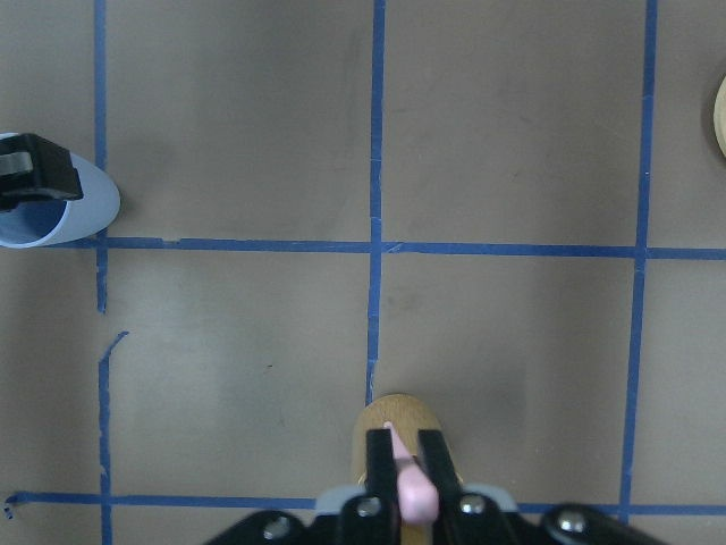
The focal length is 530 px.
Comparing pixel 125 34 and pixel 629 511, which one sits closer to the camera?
pixel 125 34

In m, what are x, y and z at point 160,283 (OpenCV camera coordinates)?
(-0.185, 0.010, 0.476)

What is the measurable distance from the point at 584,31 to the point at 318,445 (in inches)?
17.20

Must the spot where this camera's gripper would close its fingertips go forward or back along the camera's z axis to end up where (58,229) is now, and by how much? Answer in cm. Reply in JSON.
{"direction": "forward", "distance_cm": 21.0}

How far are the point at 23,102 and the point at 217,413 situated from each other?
1.070 ft

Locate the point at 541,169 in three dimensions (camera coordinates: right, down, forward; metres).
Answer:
(0.155, -0.091, 0.465)

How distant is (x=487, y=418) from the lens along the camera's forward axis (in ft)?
1.584

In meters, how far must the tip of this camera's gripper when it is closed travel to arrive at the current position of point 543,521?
0.059

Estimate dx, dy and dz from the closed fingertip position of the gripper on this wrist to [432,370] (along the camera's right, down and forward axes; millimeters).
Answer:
(49, 31, 319)

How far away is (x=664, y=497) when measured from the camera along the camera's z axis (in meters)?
0.488

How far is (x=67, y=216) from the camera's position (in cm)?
37.2

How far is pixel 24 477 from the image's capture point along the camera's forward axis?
49.2cm

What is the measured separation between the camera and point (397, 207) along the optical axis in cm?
46.8

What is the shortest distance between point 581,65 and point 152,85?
1.228ft

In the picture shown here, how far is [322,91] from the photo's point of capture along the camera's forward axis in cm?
46.1

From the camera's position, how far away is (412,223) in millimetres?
469

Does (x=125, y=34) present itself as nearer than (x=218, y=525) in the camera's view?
Yes

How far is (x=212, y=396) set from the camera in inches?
19.02

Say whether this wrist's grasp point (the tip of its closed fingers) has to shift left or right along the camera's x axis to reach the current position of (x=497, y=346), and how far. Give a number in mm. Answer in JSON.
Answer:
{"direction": "right", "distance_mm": 108}

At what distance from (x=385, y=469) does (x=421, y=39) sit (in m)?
0.413

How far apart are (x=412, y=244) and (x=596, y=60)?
8.86 inches

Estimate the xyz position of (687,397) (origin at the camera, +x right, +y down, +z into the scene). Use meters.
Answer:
(0.295, 0.115, 0.480)

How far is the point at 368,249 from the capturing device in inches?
18.56

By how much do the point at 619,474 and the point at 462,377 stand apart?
173 mm
